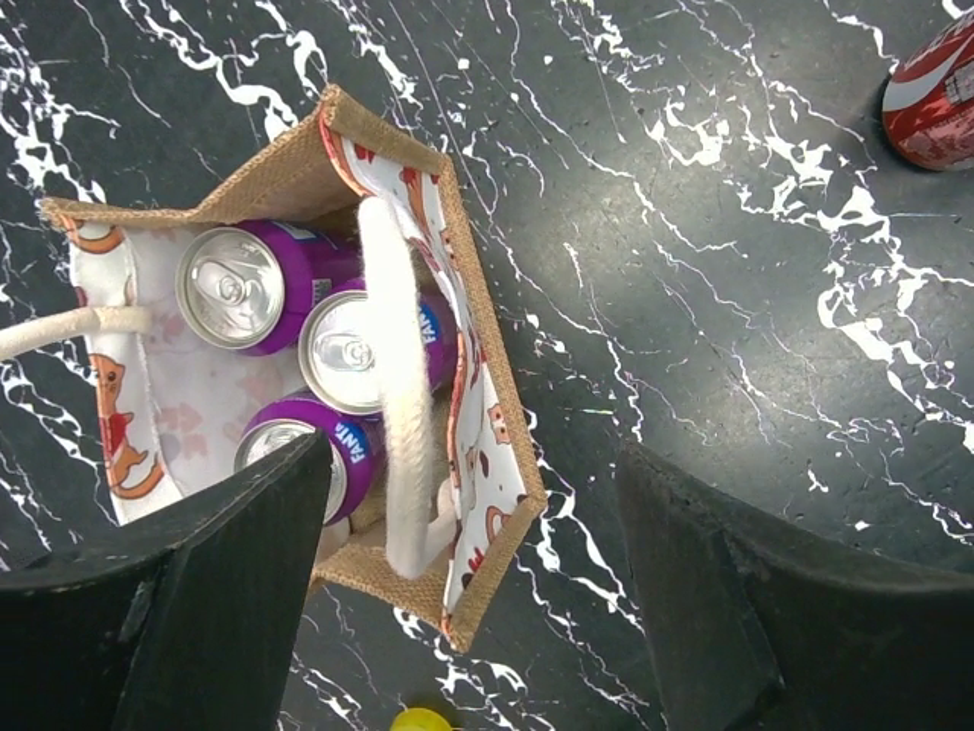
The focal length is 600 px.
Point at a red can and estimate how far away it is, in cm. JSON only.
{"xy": [929, 99], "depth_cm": 26.2}
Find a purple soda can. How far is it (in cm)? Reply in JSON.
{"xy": [251, 277], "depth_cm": 26.1}
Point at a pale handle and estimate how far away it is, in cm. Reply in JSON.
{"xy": [28, 335], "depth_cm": 21.3}
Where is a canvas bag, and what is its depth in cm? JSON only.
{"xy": [177, 396], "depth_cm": 28.9}
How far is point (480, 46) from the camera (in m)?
0.340
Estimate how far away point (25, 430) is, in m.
0.440
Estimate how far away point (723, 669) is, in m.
0.081
